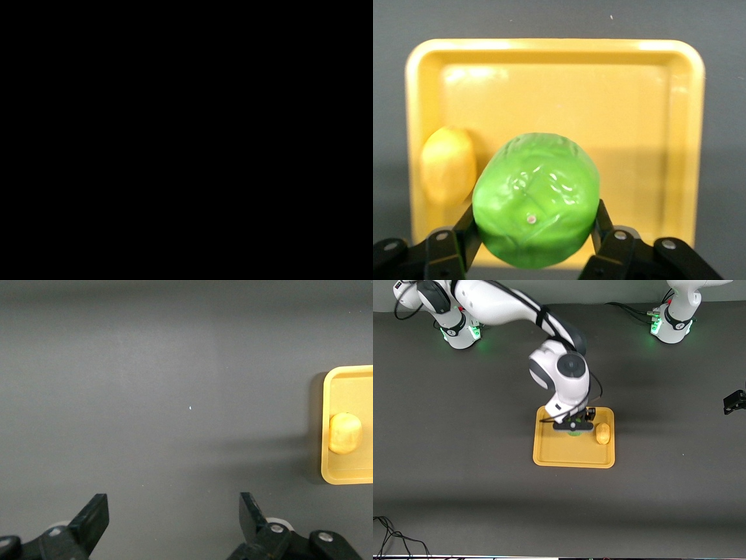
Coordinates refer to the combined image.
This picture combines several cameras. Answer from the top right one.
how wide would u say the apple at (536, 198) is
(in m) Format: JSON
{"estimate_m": 0.067}
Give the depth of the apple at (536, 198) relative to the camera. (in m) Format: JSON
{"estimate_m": 0.126}
